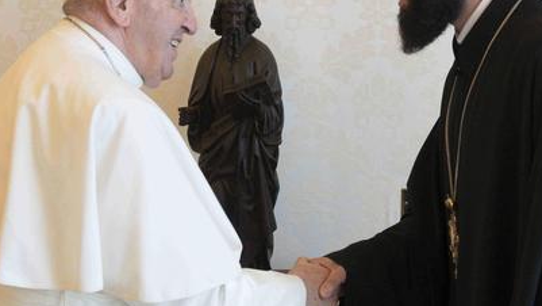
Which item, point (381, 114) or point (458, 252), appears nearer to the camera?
point (458, 252)

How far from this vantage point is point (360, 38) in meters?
3.90

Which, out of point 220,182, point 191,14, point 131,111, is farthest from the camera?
point 220,182

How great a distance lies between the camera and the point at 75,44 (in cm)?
182

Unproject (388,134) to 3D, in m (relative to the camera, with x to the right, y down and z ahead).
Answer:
(0.55, -0.09, 3.96)

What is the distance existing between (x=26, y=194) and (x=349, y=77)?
2439 millimetres

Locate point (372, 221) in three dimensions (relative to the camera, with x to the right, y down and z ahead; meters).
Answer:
(0.48, 0.33, 4.03)

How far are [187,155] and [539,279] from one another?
0.74 meters

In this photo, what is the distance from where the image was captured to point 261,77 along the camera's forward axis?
134 inches

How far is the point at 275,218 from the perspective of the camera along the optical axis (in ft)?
12.3

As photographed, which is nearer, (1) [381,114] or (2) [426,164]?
(2) [426,164]

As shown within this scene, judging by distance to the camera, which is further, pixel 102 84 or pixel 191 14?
pixel 191 14

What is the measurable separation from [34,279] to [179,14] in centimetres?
67

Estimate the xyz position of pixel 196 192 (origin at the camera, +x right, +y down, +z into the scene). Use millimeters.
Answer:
(-154, 82, 1760)

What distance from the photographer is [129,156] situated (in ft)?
5.43

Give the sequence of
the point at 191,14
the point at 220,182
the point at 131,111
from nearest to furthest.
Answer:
the point at 131,111 → the point at 191,14 → the point at 220,182

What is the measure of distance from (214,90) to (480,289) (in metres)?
1.87

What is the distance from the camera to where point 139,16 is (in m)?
1.88

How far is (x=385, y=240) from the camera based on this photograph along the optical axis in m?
2.39

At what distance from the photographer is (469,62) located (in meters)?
1.99

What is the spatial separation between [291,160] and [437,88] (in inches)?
30.0

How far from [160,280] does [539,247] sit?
2.39ft

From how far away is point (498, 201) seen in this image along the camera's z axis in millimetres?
1763
